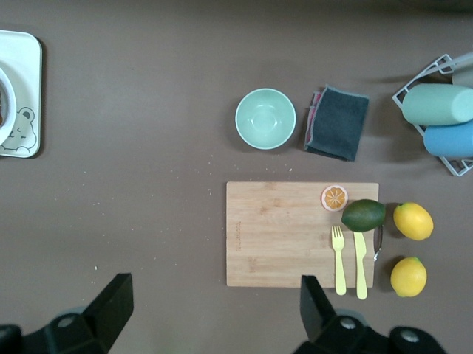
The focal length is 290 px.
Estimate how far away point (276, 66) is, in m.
0.61
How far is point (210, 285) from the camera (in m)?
0.66
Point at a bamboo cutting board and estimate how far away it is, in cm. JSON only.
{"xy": [299, 234], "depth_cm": 62.8}
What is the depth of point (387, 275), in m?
0.65
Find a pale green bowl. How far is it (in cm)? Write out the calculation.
Location: (264, 119)
Edge pixels: (265, 88), (265, 149)
Span in the image = 149 - 88 = 61 px
True span ≈ 12.2 cm
Distance from the camera = focal length · true span / span in the image = 290 · 12.2 / 61 = 58.0 cm
